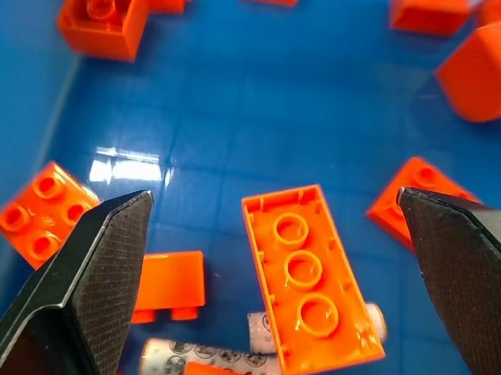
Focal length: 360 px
<question>Can you estimate how wide the orange block at 324,331 actually is? I need it in millimetres. Tell me briefly.</question>
<answer>31 mm, roughly.</answer>
<question>How far is the orange two-by-three brick at 172,284 located from the orange block at 324,331? I need it in millimetres. Tell me briefly.</question>
<answer>Approximately 55 mm.</answer>
<question>Distance of the orange two-by-three brick at 172,284 from the lens? I need it in millimetres. Tell me briefly.</question>
<answer>Around 132 mm.</answer>
